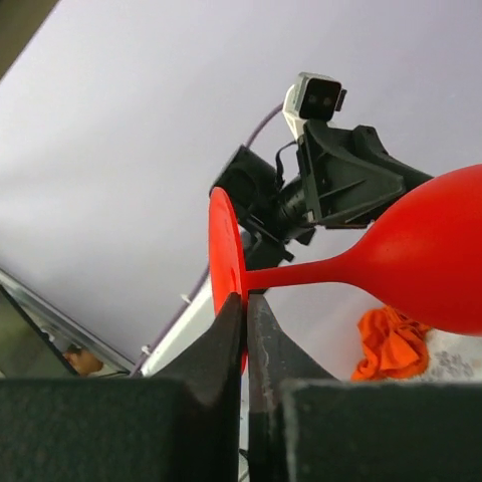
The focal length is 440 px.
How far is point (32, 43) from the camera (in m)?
0.768
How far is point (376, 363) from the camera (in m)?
0.856
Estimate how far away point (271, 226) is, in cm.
49.4
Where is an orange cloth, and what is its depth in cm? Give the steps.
Position in the image: (392, 333)
Opposite edges: (362, 342), (426, 346)
Span in the image = √((426 - 362)² + (346 - 342)²) = 64 px
Physical span ≈ 12.4 cm
Depth = focal length · physical span / span in the image = 440 · 12.4 / 64 = 85.2 cm
